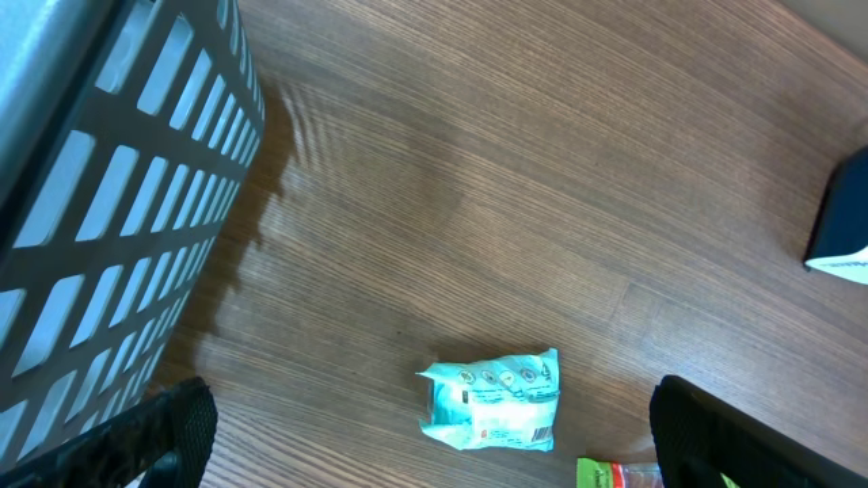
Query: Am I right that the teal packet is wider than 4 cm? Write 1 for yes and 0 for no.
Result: 1
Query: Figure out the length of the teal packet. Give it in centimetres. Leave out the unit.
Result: 9.7
